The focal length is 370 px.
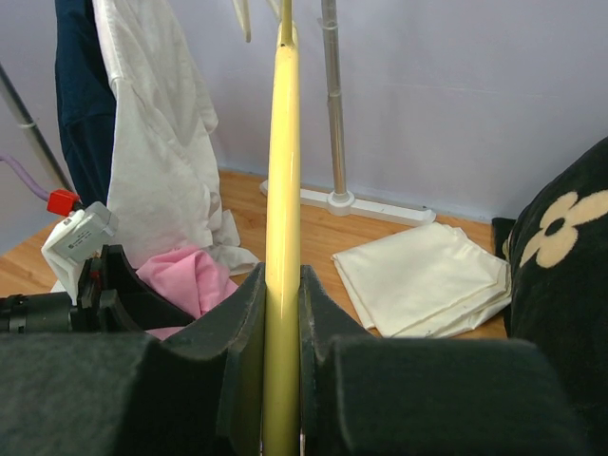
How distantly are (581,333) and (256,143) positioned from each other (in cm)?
75.2

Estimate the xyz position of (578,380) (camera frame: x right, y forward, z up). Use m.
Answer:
(0.192, 0.254, -0.107)

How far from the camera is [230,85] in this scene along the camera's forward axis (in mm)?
828

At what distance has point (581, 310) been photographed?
0.285 meters

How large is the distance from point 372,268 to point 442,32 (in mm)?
395

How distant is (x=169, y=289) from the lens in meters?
0.393

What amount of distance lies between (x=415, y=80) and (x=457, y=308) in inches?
15.44

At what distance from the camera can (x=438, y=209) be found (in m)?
0.767

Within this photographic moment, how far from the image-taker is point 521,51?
55.4 centimetres

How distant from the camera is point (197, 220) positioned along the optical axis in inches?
19.41

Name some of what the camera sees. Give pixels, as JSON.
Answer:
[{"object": "yellow hanger", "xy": [283, 190]}]

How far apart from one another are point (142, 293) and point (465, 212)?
2.059ft

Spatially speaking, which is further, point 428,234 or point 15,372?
point 428,234

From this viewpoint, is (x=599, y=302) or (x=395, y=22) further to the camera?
(x=395, y=22)

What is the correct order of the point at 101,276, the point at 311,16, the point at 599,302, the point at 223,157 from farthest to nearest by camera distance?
the point at 223,157 → the point at 311,16 → the point at 101,276 → the point at 599,302

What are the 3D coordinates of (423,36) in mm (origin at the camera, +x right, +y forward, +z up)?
(200, 601, 310)

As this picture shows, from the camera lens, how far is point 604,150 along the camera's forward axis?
426mm

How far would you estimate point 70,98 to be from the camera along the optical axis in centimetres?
33.5
